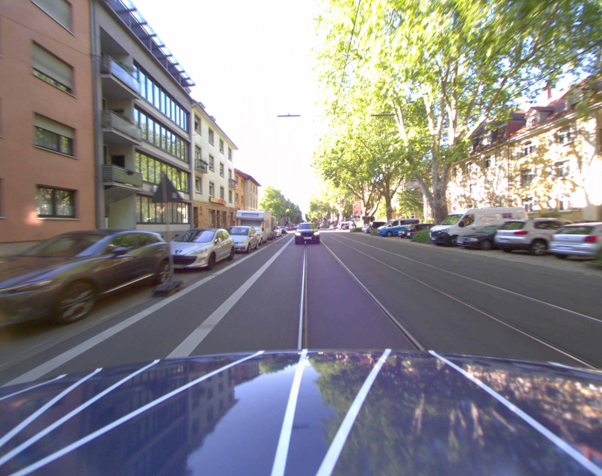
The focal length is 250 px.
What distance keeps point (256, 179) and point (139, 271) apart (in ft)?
136

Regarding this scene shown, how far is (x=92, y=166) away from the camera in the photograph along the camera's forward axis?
1245cm

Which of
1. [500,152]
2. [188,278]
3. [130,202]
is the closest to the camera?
[188,278]

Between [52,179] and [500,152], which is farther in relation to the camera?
[500,152]

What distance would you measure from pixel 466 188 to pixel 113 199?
3931 centimetres

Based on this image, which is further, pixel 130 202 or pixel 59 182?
pixel 130 202

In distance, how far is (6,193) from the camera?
899 cm

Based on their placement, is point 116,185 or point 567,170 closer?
point 116,185

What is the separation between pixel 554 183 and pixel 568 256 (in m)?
19.1

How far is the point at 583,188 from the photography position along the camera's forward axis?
19358 mm

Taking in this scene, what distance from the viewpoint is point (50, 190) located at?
418 inches

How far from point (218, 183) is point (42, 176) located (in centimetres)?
2090

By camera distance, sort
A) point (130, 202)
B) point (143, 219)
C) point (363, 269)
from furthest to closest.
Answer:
point (143, 219) > point (130, 202) > point (363, 269)

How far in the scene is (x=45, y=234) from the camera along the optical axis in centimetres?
1034

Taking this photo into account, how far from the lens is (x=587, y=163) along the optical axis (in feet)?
62.0

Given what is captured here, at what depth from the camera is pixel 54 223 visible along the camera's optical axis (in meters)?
10.7

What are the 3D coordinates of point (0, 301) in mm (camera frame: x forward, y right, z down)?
(3535, -4155, 872)

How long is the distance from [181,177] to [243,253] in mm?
11839

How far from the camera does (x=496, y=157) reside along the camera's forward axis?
27.9m

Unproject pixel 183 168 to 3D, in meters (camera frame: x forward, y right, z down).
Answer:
(21.35, -10.22, -6.09)

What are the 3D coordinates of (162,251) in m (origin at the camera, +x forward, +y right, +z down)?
(6.84, -3.78, 0.34)

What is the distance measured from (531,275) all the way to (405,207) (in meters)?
44.2

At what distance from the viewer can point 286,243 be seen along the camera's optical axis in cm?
2223
